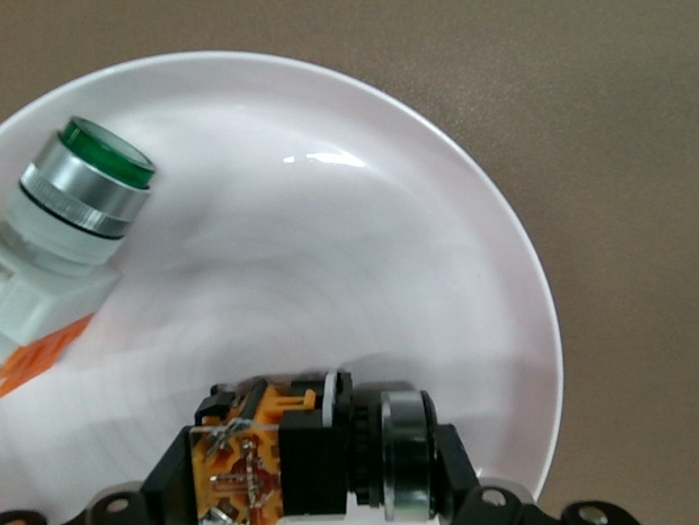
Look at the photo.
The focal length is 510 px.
Taking depth into account, what's the distance between the pink plate near (x=321, y=243) and the orange switch near (x=283, y=461)? No need to be exact. Tell me briefly. -> I'd say 0.06 m.
Need depth of the orange switch near (x=283, y=461) from the camera. No need to be exact. Tell me briefly. -> The orange switch near (x=283, y=461) sits about 0.13 m away.
From where this photo was taken, how far away is the pink plate near (x=321, y=243)? No need to be exact. Tell me briefly. -> About 0.15 m.
Which one is deeper in the image, the spot at pixel (x=62, y=507) or the spot at pixel (x=449, y=167)? Tell me briefly. -> I think the spot at pixel (x=62, y=507).
Where along the depth axis is the spot at pixel (x=559, y=238), counting from the camera? No need to be exact. Tell me briefly. -> It's roughly 0.15 m from the lens.
Let me know the depth of the spot at pixel (x=294, y=180). No need to be exact. Tell me briefly. -> It's about 0.14 m away.
Let me know the depth of the spot at pixel (x=210, y=117). No need to be exact. Tell me briefly. -> The camera is 0.14 m from the spot at pixel (x=210, y=117).
What's the depth to the spot at pixel (x=359, y=343)? No need to be exact. Tell me briefly. -> Depth: 0.15 m.
